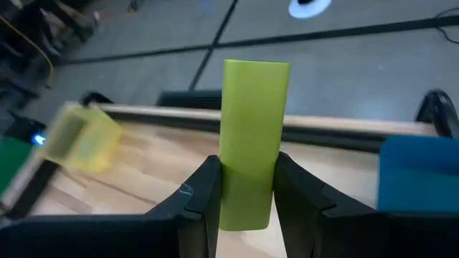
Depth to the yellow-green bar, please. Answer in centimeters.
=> ~8.7 centimeters.
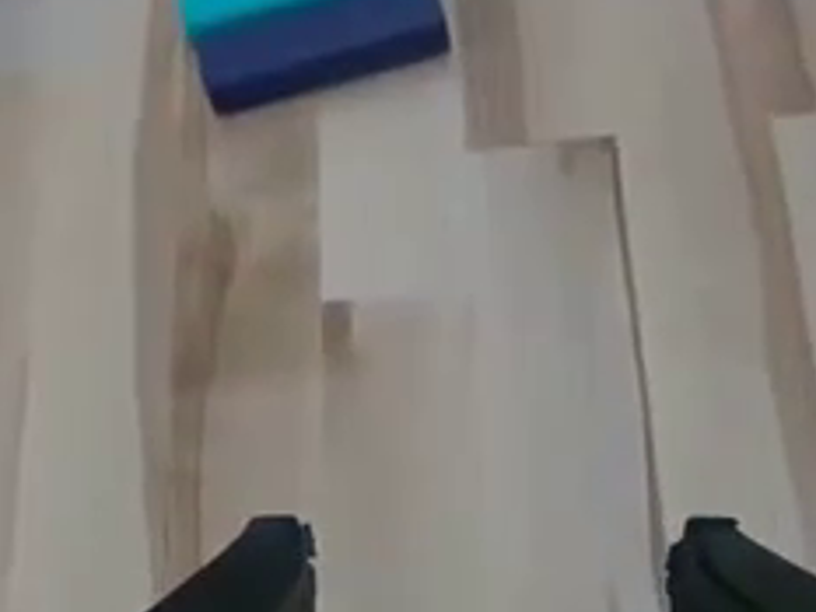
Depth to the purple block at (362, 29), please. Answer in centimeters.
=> ~34.0 centimeters.
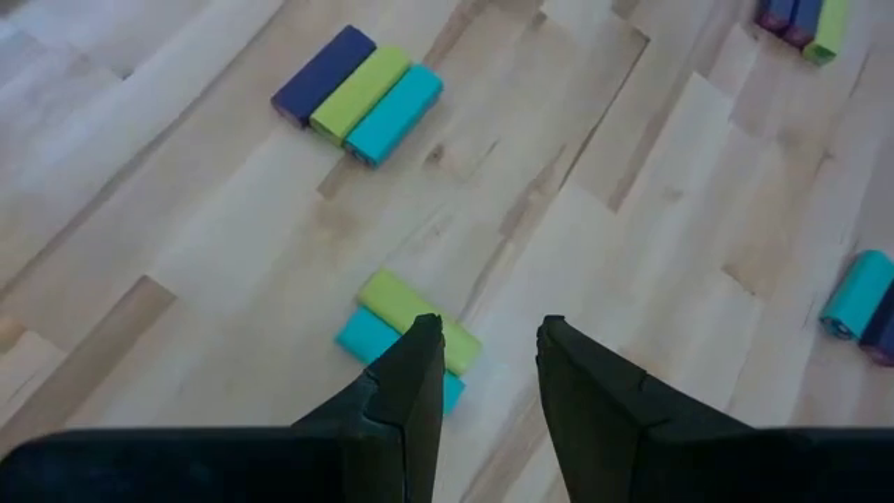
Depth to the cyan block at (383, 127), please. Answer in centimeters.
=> ~28.5 centimeters.
